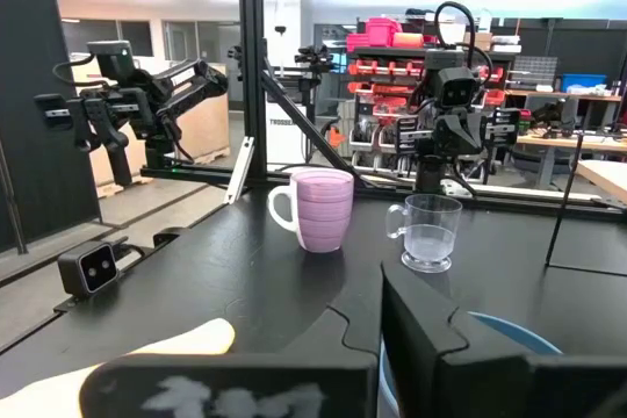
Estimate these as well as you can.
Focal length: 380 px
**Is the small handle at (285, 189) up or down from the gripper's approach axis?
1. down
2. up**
1

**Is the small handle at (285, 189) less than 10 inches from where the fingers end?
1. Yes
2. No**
2

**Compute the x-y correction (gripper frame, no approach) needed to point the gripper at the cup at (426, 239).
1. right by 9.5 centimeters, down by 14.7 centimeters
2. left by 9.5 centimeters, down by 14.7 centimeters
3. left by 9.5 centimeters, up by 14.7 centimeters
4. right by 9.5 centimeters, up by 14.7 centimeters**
1

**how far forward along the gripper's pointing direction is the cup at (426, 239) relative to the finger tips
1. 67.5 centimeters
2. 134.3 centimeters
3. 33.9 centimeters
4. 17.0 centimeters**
3

